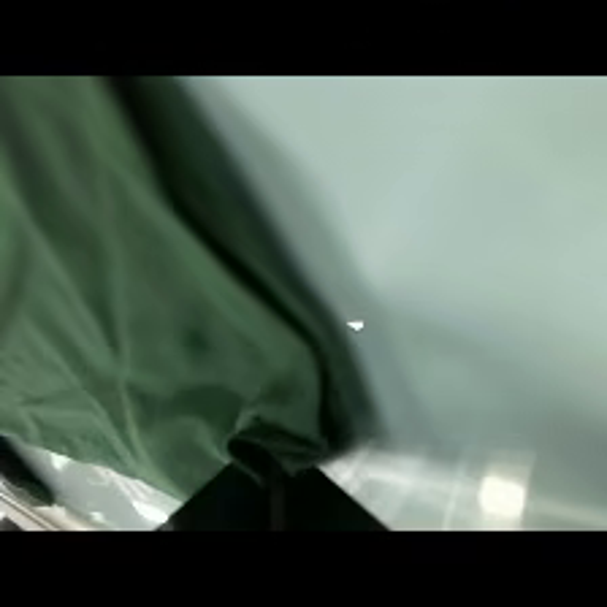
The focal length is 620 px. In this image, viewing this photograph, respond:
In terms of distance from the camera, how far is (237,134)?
11.7 cm

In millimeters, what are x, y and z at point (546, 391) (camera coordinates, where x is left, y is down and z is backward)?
(-51, 10, -112)

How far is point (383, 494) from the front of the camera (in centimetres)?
17.2

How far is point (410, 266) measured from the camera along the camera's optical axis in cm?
11.3

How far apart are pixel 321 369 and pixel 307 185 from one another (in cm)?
4.9

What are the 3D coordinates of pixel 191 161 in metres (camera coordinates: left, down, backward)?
(0.015, -0.037, -0.130)

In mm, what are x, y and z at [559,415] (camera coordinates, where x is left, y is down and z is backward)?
(-54, 14, -114)

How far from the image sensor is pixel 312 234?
0.123 meters

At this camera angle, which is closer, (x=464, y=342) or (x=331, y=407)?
(x=464, y=342)

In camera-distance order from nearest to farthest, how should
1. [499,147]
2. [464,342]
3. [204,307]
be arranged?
[499,147]
[464,342]
[204,307]

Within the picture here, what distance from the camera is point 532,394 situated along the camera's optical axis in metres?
0.115

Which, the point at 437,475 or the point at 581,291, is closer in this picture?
the point at 581,291

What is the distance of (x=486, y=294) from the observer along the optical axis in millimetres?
107

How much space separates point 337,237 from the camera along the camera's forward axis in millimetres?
120

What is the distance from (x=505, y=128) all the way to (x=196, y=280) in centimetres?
8.2

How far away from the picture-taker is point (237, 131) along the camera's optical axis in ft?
0.384

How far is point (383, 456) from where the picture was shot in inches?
6.27

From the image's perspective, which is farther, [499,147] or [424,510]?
[424,510]

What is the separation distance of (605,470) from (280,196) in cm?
8.0

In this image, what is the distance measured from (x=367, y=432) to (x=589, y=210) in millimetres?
83

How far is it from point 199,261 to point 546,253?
76 millimetres

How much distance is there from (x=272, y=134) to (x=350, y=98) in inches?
0.74

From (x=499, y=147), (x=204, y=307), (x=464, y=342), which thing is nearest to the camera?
(x=499, y=147)
